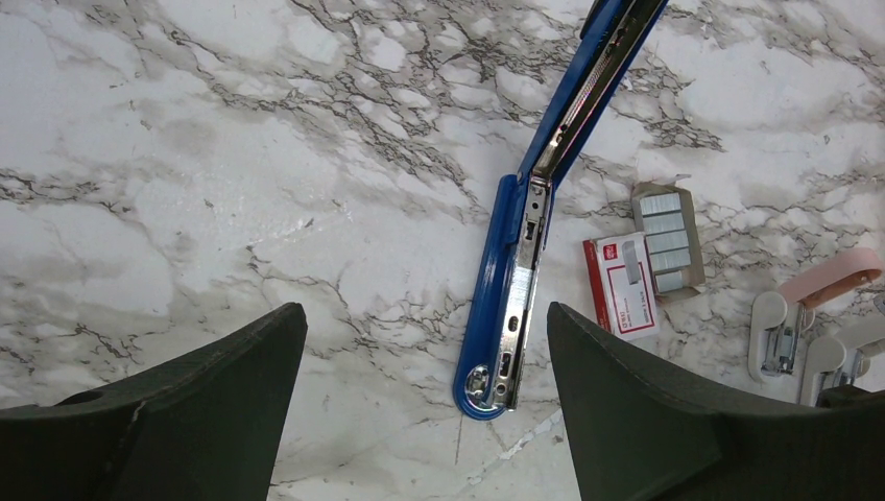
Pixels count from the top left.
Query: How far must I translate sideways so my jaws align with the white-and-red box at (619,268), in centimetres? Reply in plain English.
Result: Compared with the fingertips, the white-and-red box at (619,268) sits off to the side by 12.0 cm right.
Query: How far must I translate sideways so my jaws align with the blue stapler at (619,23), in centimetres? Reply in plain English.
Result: Compared with the fingertips, the blue stapler at (619,23) sits off to the side by 9.1 cm right.
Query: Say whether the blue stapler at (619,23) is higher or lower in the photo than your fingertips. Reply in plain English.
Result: The blue stapler at (619,23) is higher in the photo.
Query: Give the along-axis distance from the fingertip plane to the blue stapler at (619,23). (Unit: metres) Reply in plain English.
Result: The fingertips would draw even with the blue stapler at (619,23) after a forward move of 0.140 m.
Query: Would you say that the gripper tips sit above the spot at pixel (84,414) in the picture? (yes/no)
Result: Yes.
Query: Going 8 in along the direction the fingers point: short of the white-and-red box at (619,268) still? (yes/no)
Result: no
